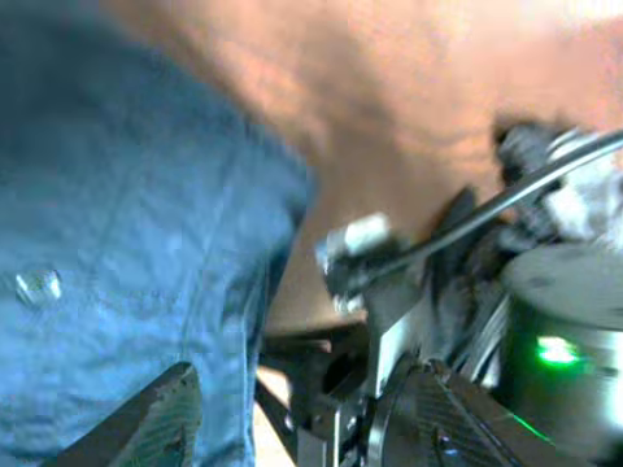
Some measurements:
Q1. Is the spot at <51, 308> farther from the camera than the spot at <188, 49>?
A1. nope

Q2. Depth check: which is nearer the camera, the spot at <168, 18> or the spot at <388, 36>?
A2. the spot at <168, 18>

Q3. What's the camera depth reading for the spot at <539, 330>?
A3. 12.7 centimeters

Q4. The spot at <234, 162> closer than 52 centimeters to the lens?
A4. yep

